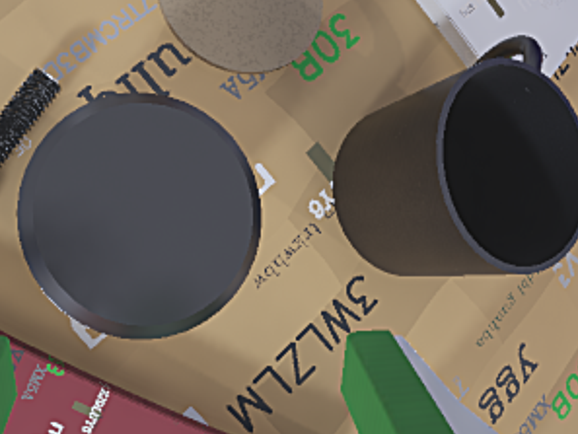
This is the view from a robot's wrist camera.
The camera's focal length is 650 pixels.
Query: For this image, is the camera closer to the can at 139,217 or not, when compared with the mug at 489,170? Reply YES or NO.
Result: YES
Query: point 160,82 or point 215,255 nearer to camera
Reply in plain English.
Result: Point 215,255 is the nearer one.
Query: Okay, point 74,141 versus point 409,16: which one's closer to the camera? Reply in plain English.
Result: Point 74,141 sits closer.
Query: what depth is point 302,345 at
No need to be exact. Reply in plain English.
Result: Close to 307 millimeters.
